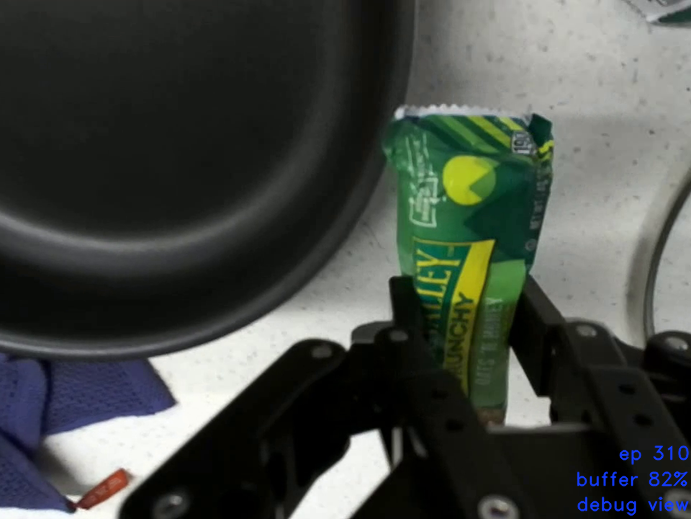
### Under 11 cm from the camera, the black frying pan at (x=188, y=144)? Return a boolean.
false

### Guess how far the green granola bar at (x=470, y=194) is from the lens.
13.0 cm

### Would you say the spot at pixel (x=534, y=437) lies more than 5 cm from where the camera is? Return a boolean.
true

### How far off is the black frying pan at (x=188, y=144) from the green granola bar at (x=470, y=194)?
15.2 cm

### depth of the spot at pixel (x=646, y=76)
21.2 cm

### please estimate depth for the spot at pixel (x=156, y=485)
8.4 cm

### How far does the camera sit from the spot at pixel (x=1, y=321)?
24.1 cm

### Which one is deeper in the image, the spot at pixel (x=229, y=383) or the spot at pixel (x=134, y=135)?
the spot at pixel (x=229, y=383)

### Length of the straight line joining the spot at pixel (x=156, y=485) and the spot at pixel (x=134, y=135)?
18.9 cm

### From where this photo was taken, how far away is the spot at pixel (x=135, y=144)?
23.9 cm

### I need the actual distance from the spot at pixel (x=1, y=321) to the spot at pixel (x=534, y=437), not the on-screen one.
23.8 cm

